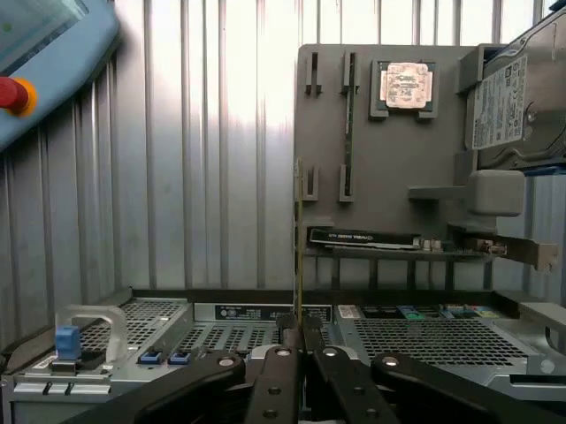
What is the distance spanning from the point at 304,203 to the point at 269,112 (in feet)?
0.335

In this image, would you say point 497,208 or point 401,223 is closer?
point 497,208

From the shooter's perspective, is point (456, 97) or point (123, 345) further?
point (456, 97)

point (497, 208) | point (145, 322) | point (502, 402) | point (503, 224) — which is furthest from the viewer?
point (503, 224)

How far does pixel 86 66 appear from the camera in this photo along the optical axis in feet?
1.092

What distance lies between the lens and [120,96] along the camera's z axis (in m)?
0.369

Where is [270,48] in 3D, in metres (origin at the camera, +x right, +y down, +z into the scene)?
(-0.012, -0.175, 0.360)

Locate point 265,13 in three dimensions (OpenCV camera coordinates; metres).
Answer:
(-0.017, -0.211, 0.360)

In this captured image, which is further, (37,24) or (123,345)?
(37,24)

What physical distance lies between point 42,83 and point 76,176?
9.5 centimetres

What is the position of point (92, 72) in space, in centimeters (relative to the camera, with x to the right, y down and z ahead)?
(-18.7, -14.2, 34.0)

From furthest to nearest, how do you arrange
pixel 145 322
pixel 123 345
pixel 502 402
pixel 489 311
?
pixel 489 311
pixel 145 322
pixel 123 345
pixel 502 402

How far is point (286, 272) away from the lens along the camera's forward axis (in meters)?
0.370

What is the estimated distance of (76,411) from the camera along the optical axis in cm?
21.6

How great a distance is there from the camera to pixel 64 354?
0.719 ft

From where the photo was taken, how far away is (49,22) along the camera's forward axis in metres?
0.335

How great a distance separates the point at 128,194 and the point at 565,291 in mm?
472

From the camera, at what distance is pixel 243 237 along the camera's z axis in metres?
0.369

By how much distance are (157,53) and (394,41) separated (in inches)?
9.72

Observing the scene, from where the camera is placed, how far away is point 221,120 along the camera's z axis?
36.6cm

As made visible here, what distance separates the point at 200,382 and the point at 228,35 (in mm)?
361

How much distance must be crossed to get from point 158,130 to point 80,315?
0.206 metres

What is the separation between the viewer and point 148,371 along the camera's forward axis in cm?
22.2
